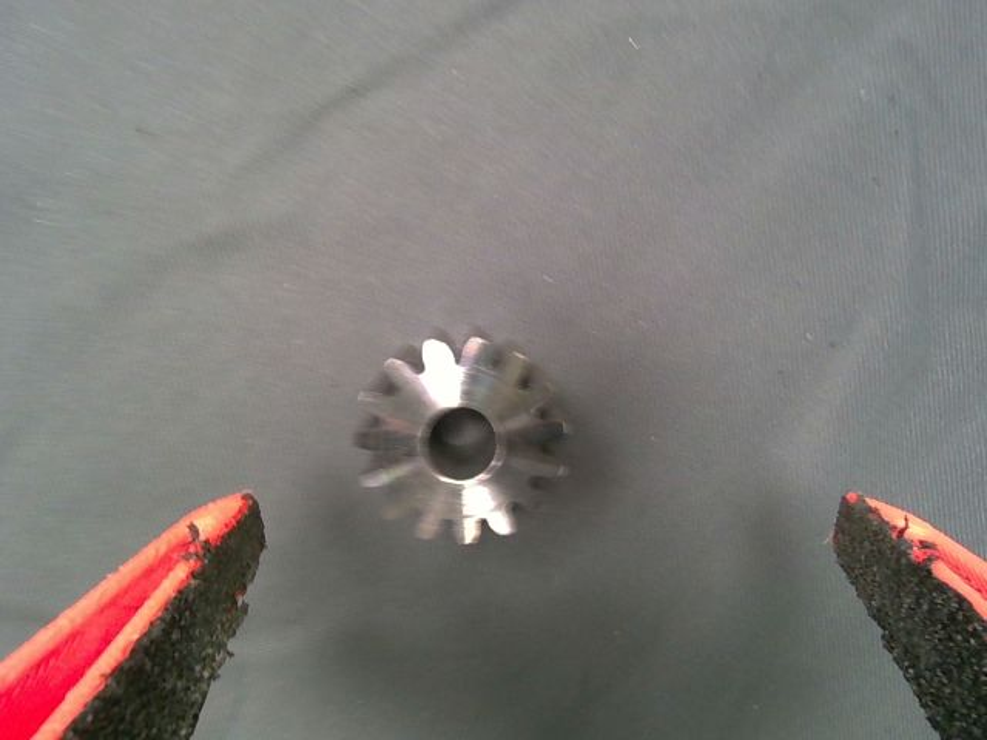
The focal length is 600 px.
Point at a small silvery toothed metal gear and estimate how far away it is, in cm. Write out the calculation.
Pixel: (460, 432)
Edges: (363, 447), (566, 433)
Size in pixels = √((566 − 363)² + (447 − 433)²) = 203 px
Actual size ≈ 4.5 cm
Depth = focal length × actual size ÷ size in pixels = 600 × 4.5 ÷ 203 = 13.3 cm
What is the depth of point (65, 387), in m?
0.14
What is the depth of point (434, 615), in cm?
15.1
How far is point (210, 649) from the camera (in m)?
0.08
